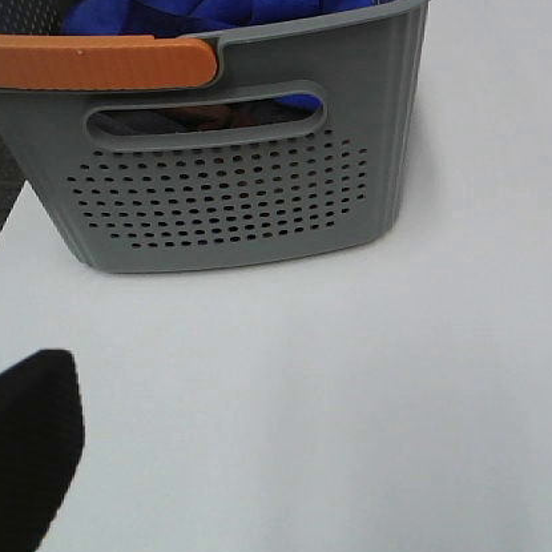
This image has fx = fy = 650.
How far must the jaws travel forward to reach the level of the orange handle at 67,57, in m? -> 0.197 m
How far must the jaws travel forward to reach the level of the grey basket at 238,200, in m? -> 0.267 m
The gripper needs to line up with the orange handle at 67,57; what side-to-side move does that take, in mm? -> Left 118 mm
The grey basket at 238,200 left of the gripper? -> Yes
